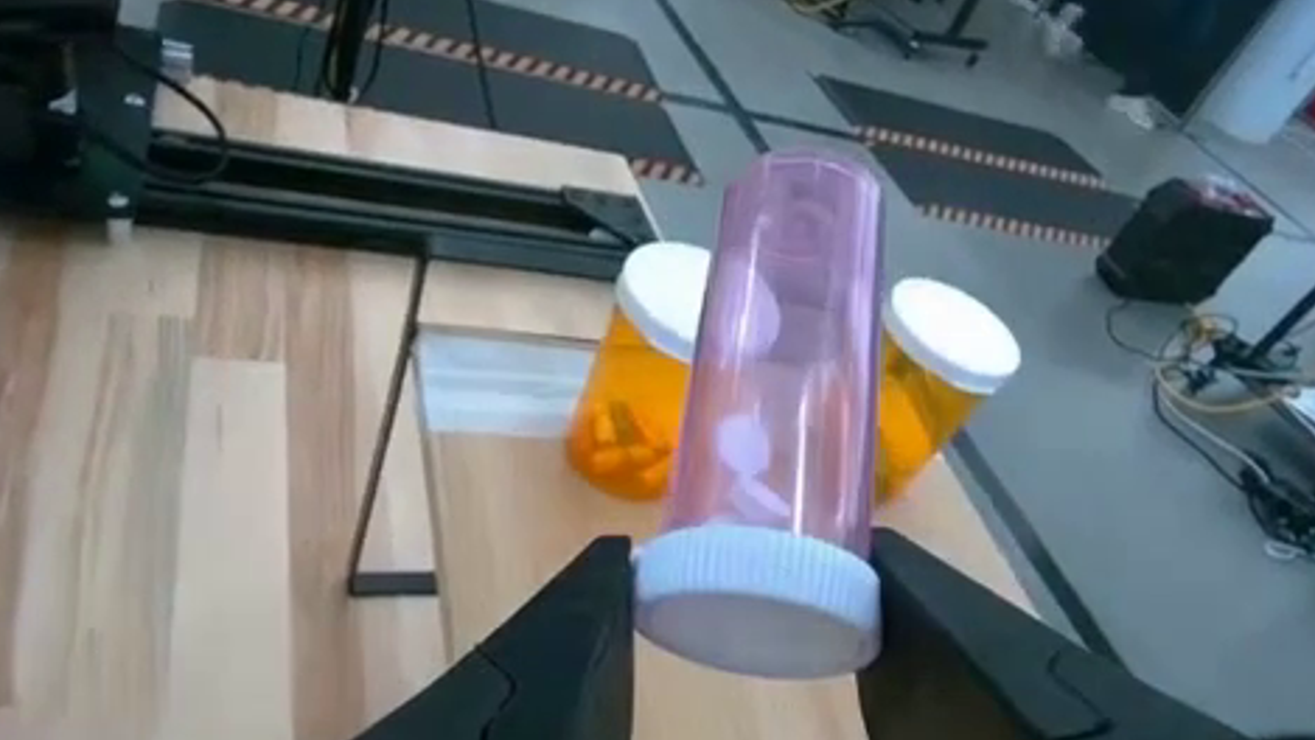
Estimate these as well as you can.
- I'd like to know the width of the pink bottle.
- 0.022 meters
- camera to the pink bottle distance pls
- 0.087 meters
